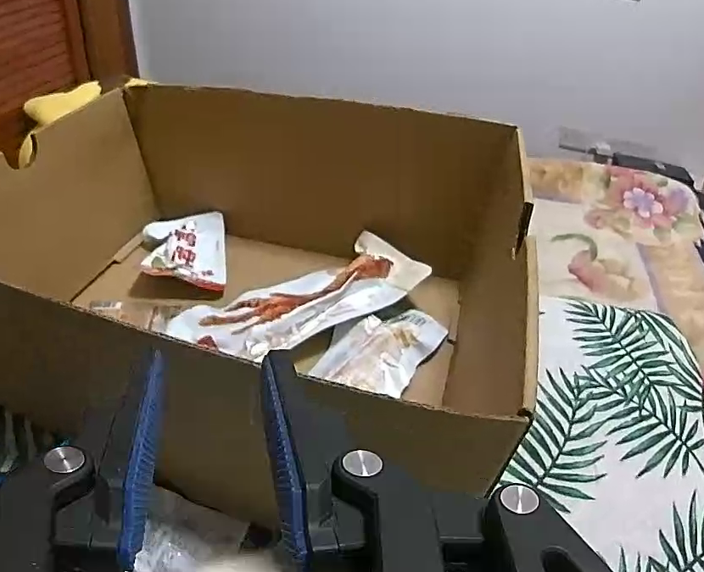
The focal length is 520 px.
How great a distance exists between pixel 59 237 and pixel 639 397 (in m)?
0.415

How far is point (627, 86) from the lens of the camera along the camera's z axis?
1.694m

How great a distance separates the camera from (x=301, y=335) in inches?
12.44

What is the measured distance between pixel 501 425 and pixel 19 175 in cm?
31.3

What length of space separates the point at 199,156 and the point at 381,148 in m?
0.146

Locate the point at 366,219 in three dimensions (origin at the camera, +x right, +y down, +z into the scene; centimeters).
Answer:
(1.1, -4.8, 38.4)

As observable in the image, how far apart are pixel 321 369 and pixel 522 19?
5.864ft

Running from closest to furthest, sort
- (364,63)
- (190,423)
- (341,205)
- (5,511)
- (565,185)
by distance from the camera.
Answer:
(5,511), (190,423), (341,205), (565,185), (364,63)

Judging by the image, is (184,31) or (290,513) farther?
(184,31)

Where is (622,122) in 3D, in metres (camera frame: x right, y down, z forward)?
(1.099, -0.578, 1.785)

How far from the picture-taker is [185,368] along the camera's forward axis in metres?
0.159

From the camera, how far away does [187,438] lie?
0.190 meters

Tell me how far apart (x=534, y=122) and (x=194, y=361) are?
6.542ft

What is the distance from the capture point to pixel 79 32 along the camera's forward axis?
3.168 ft

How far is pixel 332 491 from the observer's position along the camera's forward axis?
80 millimetres

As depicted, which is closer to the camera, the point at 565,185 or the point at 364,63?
the point at 565,185

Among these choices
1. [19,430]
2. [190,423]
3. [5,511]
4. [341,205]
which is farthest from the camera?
[341,205]

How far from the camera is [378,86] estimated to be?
1929 mm

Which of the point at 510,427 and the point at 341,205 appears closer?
the point at 510,427

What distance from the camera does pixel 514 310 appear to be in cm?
19.8

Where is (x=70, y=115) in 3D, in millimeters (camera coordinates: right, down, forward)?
(-197, -121, 318)

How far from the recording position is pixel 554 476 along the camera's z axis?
26.2 cm

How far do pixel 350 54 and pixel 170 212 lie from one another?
1.663 m
